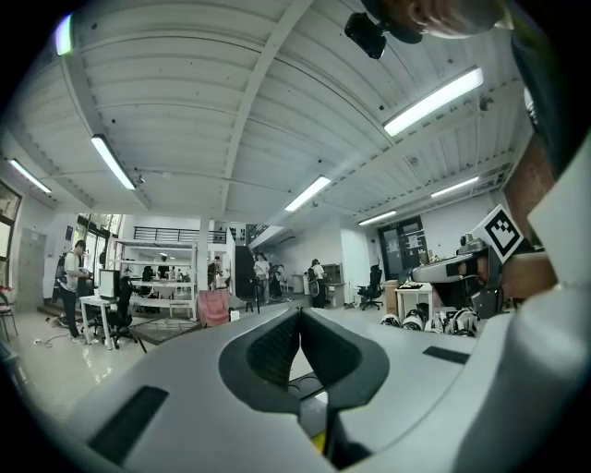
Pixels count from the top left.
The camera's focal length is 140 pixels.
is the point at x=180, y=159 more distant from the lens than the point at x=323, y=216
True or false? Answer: false
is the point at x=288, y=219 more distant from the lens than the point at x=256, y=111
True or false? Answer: true
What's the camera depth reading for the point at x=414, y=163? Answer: 2.08 metres
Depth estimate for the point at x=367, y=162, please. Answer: 2.13 metres
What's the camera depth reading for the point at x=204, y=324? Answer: 2.38 metres
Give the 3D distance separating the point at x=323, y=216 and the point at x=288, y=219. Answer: 1.14 metres
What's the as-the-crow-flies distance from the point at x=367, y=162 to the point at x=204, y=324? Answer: 4.52 metres
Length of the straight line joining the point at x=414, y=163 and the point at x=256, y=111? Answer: 2.84 metres
